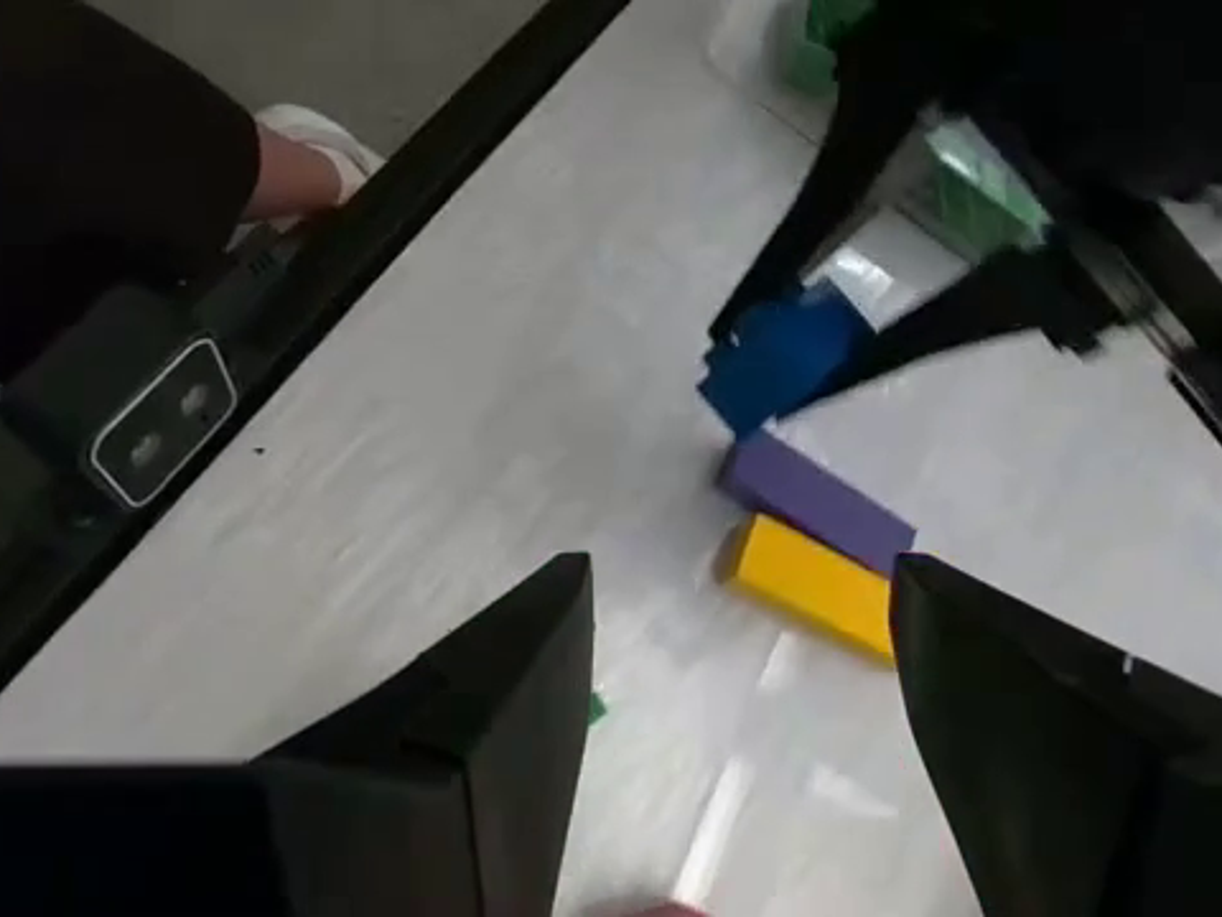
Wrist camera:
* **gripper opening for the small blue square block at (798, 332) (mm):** 27
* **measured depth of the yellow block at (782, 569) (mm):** 285
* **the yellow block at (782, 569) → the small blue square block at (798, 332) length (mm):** 109
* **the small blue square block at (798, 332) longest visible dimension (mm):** 42
